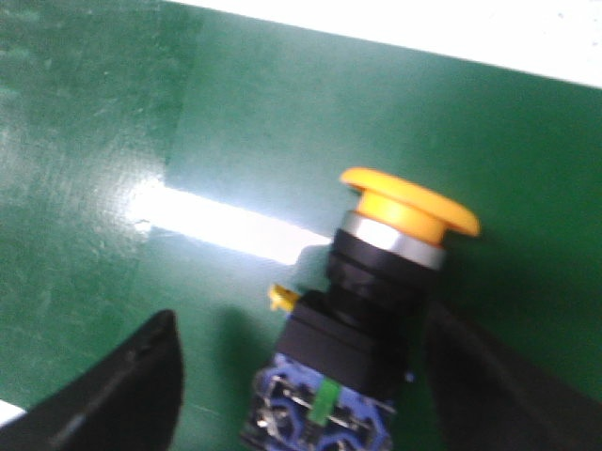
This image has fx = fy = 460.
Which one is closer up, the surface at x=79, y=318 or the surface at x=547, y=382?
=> the surface at x=547, y=382
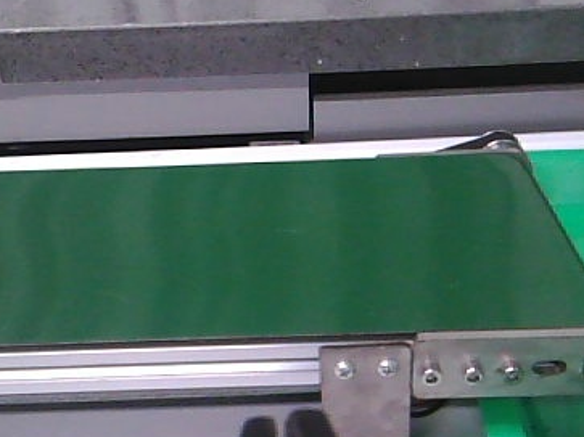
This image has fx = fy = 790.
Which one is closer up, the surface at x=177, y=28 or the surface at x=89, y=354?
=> the surface at x=89, y=354
